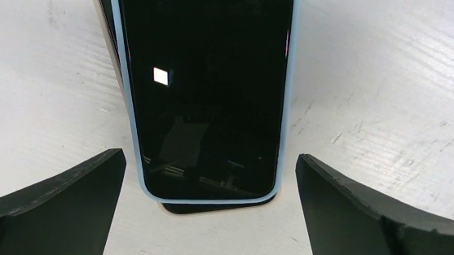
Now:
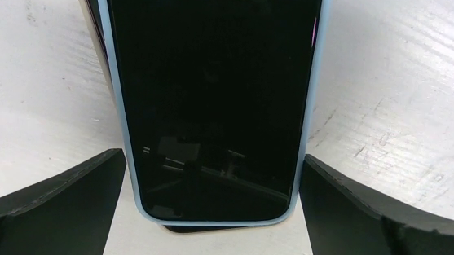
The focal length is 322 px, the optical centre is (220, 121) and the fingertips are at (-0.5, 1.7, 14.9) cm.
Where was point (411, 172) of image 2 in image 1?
[384, 157]
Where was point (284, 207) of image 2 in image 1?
[270, 184]
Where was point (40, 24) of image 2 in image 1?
[60, 26]
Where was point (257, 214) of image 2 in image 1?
[247, 192]
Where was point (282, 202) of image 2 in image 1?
[268, 180]
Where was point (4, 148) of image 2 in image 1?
[23, 137]
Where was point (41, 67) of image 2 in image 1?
[59, 63]
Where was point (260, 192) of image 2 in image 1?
[248, 170]
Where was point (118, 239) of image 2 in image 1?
[122, 223]
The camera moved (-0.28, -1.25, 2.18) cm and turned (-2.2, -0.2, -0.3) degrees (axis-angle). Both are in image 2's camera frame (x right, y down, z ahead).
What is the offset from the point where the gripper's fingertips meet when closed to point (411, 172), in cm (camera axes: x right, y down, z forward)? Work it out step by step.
In image 1: (384, 157)
Lens distortion: small
With the camera's turn undone = (384, 157) rotated by (2.2, 0.2, 0.3) degrees = (385, 145)
Shift in y = 145 - 172 = -27 px
Pixels from centre = 145 - 121 = 24 px
Depth = (focal length * move down - pixels from centre * move ahead) / shift = (322 * (-1.25) - 24 * 2.18) / (-27) = (-402.5 - 52.32) / (-27) = -454.82 / (-27) = 16.8 cm
Right of the camera = (x - centre x) * depth / focal length = (411 - 220) * 16.8 / 322 = 10.0 cm
Down from the camera = (y - centre y) * depth / focal length = (172 - 121) * 16.8 / 322 = 2.7 cm
Offset = (right, down, depth) - fingertips = (10.0, 2.7, 16.8) - (-0.5, 1.7, 14.9) = (10.5, 1.0, 1.9) cm
Would closing now pinch that exact spot? no
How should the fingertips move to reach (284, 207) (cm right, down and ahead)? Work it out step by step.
In image 1: (270, 184)
Lens distortion: small
With the camera's turn undone = (270, 184) rotated by (2.2, 0.2, 0.3) degrees = (271, 172)
Shift in y = 172 - 207 = -35 px
Pixels from centre = 172 - 121 = 51 px
Depth = (focal length * move down - pixels from centre * move ahead) / shift = (322 * (-1.25) - 51 * 2.18) / (-35) = (-402.5 - 111.18) / (-35) = -513.68 / (-35) = 14.7 cm
Right of the camera = (x - centre x) * depth / focal length = (284 - 220) * 14.7 / 322 = 2.9 cm
Down from the camera = (y - centre y) * depth / focal length = (207 - 121) * 14.7 / 322 = 3.9 cm
Offset = (right, down, depth) - fingertips = (2.9, 3.9, 14.7) - (-0.5, 1.7, 14.9) = (3.4, 2.2, -0.2) cm
Would closing now pinch that exact spot? maybe
